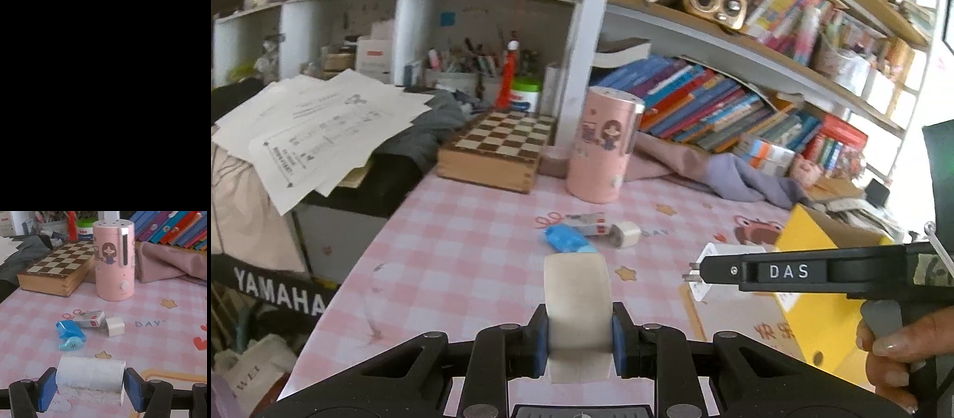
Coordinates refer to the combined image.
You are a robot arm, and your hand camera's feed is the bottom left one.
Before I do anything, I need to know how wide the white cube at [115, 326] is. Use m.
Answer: 0.031 m.
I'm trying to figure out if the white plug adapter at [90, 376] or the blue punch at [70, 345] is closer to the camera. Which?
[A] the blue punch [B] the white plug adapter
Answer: [B] the white plug adapter
